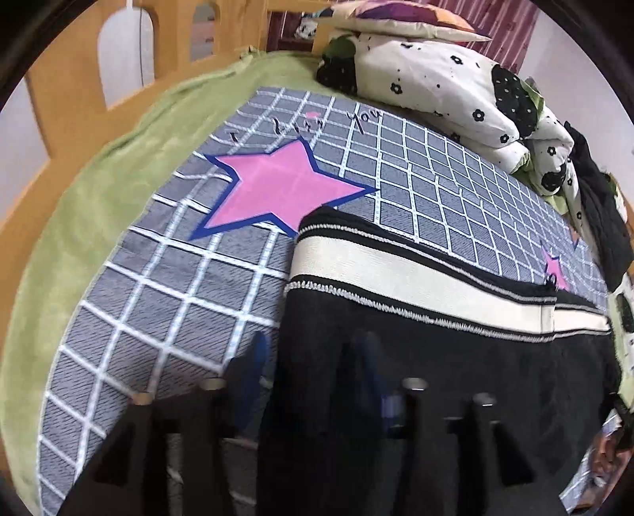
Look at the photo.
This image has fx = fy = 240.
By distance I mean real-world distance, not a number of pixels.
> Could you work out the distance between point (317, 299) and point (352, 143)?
Around 25.3 cm, point to point.
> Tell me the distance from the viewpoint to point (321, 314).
Roughly 12.8 cm from the viewpoint.
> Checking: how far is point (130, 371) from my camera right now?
11.4 cm or so.
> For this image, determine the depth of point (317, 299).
Close to 13.2 cm.
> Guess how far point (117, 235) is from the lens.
Estimated at 15.9 cm.
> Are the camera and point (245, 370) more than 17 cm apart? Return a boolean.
false
